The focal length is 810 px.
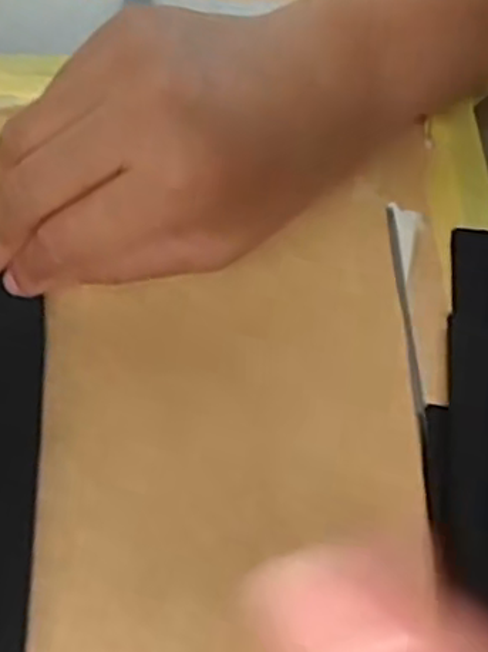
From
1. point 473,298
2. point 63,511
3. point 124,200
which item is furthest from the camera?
point 473,298

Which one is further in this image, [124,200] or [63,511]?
[63,511]

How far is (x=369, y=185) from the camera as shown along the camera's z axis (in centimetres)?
30.0

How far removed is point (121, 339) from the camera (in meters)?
0.271

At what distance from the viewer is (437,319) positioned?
0.284m

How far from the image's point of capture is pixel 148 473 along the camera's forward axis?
0.259 metres

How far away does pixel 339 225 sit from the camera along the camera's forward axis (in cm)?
29.4

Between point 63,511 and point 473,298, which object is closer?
point 63,511

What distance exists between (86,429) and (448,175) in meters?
0.159

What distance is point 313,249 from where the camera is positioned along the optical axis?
288mm

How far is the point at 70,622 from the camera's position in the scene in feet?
0.803

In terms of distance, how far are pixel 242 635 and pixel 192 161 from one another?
132 millimetres

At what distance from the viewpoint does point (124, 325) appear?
0.272 metres

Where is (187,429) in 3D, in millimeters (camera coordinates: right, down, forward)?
(-18, 31, 263)

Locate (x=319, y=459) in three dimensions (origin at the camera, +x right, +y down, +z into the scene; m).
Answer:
(0.023, 0.040, 0.262)

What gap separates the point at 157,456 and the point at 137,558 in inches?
1.15

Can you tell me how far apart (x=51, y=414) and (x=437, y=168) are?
16.4 centimetres

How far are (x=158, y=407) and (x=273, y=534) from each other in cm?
5.1

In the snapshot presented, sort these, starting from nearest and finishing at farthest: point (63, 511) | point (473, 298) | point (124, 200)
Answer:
point (124, 200) < point (63, 511) < point (473, 298)

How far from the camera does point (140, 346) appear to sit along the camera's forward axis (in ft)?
0.889

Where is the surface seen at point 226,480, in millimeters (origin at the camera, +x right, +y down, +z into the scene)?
(-6, 46, 259)

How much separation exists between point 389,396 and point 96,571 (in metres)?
0.103
